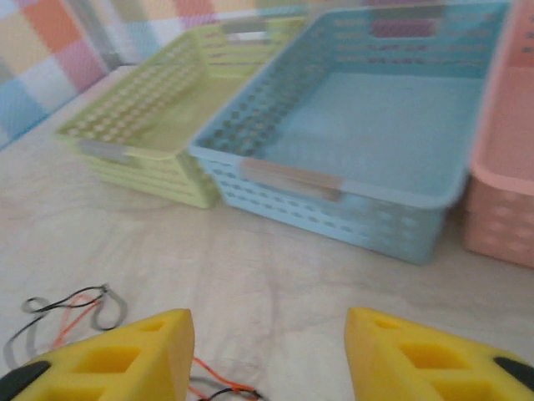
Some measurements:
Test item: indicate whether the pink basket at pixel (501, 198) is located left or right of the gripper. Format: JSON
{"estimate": "right"}
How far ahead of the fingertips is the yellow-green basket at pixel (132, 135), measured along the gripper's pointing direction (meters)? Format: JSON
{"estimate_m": 0.389}
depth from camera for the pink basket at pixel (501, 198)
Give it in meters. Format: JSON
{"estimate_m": 0.179}
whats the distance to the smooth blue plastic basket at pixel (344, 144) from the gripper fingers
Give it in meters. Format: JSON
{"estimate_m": 0.292}
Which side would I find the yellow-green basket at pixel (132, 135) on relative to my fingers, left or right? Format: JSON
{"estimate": "left"}
